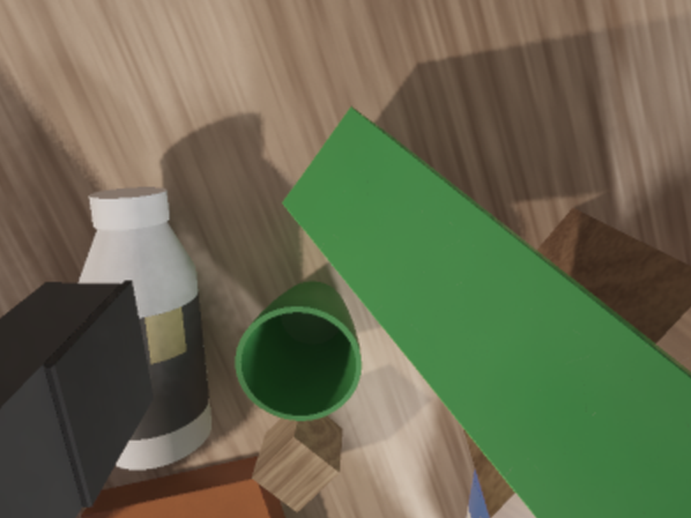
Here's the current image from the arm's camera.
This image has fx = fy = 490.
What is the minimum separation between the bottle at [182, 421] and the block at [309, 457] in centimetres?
2.8 centimetres
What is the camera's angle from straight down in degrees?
18°
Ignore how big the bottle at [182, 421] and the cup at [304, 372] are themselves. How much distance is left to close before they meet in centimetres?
2.7 centimetres
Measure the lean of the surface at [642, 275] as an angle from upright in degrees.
0°
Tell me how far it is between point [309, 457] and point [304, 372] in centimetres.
4.0 centimetres
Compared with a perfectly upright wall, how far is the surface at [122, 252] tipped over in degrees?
64°
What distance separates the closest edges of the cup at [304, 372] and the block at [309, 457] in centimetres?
2.4 centimetres
